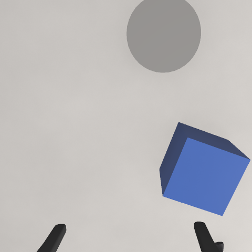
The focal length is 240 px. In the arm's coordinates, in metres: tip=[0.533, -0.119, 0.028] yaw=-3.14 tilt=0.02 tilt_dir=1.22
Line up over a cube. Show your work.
Cube: at (201, 169)
Going straight down, the gripper lands at: (135, 176)
Error right in the picture: about 0.045 m
Error up in the picture: about 0.024 m
Picture right, in the arm's axes = (cos(yaw), sin(yaw)) = (cos(-3.14), sin(-3.14)) = (-1.000, -0.002)
Picture up, in the arm's axes = (-sin(yaw), cos(yaw)) = (0.002, -1.000)
Move = error right * picture right + error up * picture up = 0.045 * (-1.000, -0.002) + 0.024 * (0.002, -1.000) = (-0.045, -0.024) m
Goal = tip + move = (0.533, -0.119) + (-0.045, -0.024) = (0.488, -0.143) m
Length of the move = sqrt((-0.045)^2 + (-0.024)^2) = 0.051 m
Already lined up (within 0.02 m)? 0.051 >= 0.02, so no
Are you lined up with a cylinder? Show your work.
Cylinder: at (163, 34)
Going straight down, the gripper lands at: (135, 176)
Error right in the picture: about 0.022 m
Error up in the picture: about 0.109 m
Picture right, in the arm's axes = (cos(yaw), sin(yaw)) = (cos(-3.14), sin(-3.14)) = (-1.000, -0.002)
Picture up, in the arm's axes = (-sin(yaw), cos(yaw)) = (0.002, -1.000)
Move = error right * picture right + error up * picture up = 0.022 * (-1.000, -0.002) + 0.109 * (0.002, -1.000) = (-0.022, -0.109) m
Goal = tip + move = (0.533, -0.119) + (-0.022, -0.109) = (0.511, -0.228) m
Length of the move = sqrt((-0.022)^2 + (-0.109)^2) = 0.111 m
Lined up (within 0.02 m)? 0.111 >= 0.02, so no
